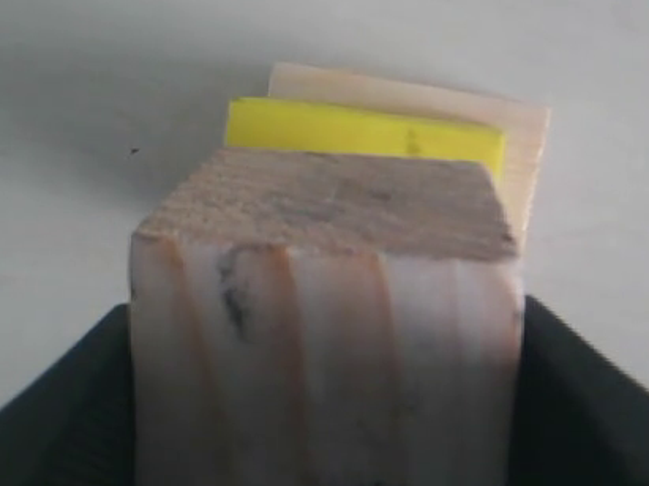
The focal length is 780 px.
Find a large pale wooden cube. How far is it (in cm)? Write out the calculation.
Location: (327, 306)
Opposite edges: (133, 349), (518, 349)
Apparent size = 518 - 133 = 385 px
Physical size: about 4.6 cm
Depth = focal length * physical size / apparent size = 780 * 4.6 / 385 = 9.3 cm
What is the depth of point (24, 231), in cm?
34.4
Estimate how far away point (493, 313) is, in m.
0.09
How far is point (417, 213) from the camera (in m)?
0.10
